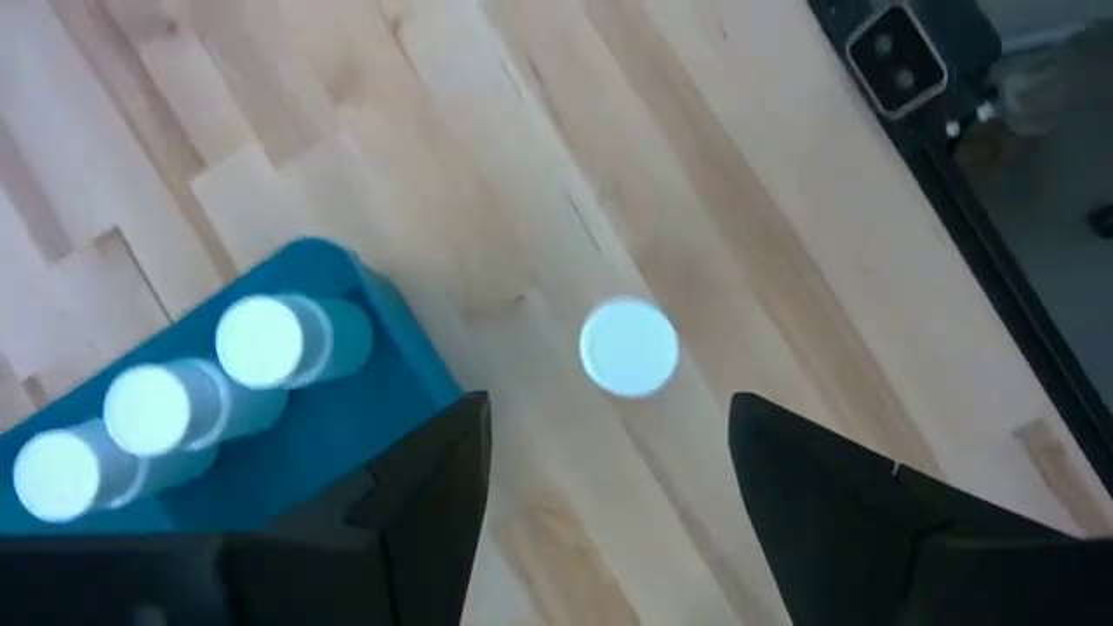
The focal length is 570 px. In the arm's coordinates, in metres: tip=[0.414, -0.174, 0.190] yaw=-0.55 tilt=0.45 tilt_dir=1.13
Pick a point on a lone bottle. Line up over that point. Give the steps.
Lone bottle: at (628, 348)
Where the gripper would land: (601, 391)
Error right in the image ≈ 0.010 m
Error up in the image ≈ 0.018 m
Image right, in the arm's axes = (cos(yaw), sin(yaw)) = (cos(-0.55), sin(-0.55)) = (0.853, -0.523)
Image up, in the arm's axes = (-sin(yaw), cos(yaw)) = (0.523, 0.853)
Move = error right × image right + error up × image up = 0.010 × (0.853, -0.523) + 0.018 × (0.523, 0.853) = (0.018, 0.010) m
Goal = tip + move = (0.414, -0.174) + (0.018, 0.010) = (0.432, -0.164) m
Distance to move = √(0.018² + 0.010²) = 0.021 m
Already lined up (within 0.02 m)? 0.021 ≥ 0.02, so no
